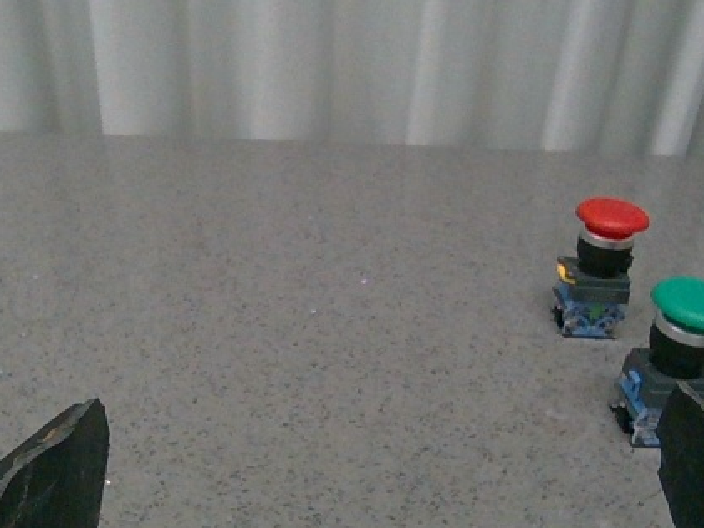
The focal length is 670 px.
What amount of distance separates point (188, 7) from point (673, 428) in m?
0.666

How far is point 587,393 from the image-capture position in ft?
1.169

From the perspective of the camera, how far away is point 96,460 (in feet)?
0.298

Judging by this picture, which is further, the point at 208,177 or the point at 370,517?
the point at 208,177

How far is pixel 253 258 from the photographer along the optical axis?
470 millimetres

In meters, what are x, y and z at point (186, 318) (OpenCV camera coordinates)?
(-0.100, 0.033, 0.397)

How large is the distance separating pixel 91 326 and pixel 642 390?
0.297m

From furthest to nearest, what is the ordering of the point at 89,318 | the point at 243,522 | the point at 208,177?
the point at 208,177 → the point at 89,318 → the point at 243,522

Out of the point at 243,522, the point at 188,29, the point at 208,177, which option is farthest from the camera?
the point at 188,29

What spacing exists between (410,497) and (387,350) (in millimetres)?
108

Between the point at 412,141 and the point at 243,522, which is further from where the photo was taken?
the point at 412,141

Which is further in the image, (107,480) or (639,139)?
(639,139)

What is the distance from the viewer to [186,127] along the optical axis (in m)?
0.716

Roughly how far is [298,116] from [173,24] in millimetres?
156

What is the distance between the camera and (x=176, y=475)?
0.287 metres

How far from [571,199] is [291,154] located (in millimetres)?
268

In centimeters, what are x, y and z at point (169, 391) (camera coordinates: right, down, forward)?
(-9.4, 6.6, 33.6)

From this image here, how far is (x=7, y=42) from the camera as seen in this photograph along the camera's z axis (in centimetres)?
65.8

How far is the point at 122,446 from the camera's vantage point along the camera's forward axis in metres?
0.299

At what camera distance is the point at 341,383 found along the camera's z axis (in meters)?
0.352

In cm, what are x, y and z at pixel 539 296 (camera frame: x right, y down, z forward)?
(12.2, 2.1, 44.3)

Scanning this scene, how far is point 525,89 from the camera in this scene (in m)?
0.700

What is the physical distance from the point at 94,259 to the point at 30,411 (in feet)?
0.524
